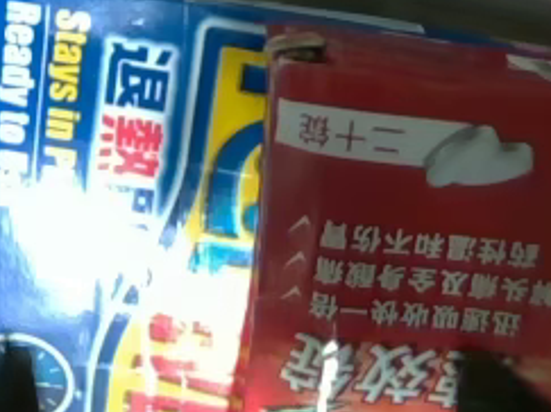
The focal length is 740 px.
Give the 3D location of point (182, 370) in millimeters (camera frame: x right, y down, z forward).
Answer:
(-17, 29, 136)

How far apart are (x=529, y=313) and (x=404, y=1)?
0.076m

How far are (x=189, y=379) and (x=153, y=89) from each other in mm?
53

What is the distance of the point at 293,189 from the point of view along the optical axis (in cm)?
9.0

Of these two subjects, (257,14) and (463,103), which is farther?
(257,14)

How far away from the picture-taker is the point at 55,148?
125 millimetres

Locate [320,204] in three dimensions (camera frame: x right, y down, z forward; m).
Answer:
(0.005, 0.000, 0.091)

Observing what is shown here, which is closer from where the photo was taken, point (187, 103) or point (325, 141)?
point (325, 141)

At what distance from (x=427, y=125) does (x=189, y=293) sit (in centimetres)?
6.0

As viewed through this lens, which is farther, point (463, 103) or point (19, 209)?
point (19, 209)

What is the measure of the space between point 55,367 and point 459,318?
0.258ft

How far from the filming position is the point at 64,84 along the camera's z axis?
12.1 centimetres

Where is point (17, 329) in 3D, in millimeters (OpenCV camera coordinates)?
(-48, 22, 136)

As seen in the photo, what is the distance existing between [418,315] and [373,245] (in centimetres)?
1.1

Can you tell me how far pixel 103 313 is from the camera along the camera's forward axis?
13.4 cm

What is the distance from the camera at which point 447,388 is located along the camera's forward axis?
0.100 meters

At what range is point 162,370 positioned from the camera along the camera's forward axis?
0.136 m

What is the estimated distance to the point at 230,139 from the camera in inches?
4.83

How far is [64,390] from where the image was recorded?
139 millimetres

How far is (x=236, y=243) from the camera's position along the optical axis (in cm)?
12.6

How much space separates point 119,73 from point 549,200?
0.070m
